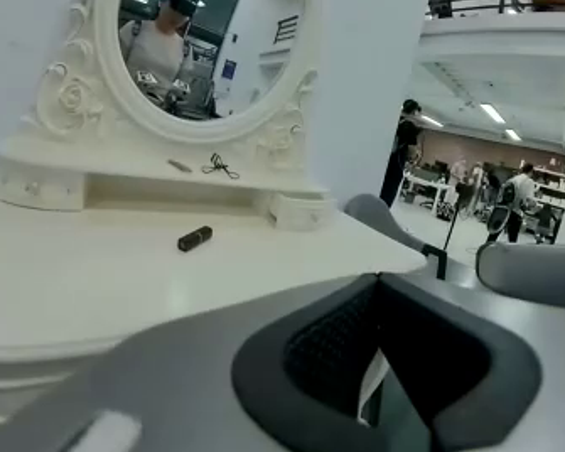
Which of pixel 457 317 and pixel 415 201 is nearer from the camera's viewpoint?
pixel 457 317

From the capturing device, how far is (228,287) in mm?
403

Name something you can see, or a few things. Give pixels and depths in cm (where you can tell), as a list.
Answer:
- hall [520, 196]
- oval mirror [209, 27]
- tube [194, 238]: 47.6 cm

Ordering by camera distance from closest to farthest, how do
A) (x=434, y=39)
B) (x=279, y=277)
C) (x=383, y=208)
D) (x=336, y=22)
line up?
(x=279, y=277) → (x=336, y=22) → (x=383, y=208) → (x=434, y=39)

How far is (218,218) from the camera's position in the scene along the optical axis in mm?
605

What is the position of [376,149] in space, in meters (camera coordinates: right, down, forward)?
(0.375, -0.307, 0.959)

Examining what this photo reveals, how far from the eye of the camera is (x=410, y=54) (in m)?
0.832

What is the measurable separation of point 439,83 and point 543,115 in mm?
1953

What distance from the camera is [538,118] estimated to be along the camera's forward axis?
2.441m

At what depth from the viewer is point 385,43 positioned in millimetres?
738

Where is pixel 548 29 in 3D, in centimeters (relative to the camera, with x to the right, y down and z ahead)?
(240.5, -176.1, 99.5)

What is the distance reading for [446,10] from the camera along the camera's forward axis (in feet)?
6.723

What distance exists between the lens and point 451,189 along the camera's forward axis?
367.3 cm

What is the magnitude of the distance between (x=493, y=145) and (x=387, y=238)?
4426 millimetres

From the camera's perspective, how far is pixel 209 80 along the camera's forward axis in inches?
23.13

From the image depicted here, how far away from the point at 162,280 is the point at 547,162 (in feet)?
17.111

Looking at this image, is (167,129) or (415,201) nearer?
(167,129)

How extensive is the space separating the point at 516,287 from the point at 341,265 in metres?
0.436
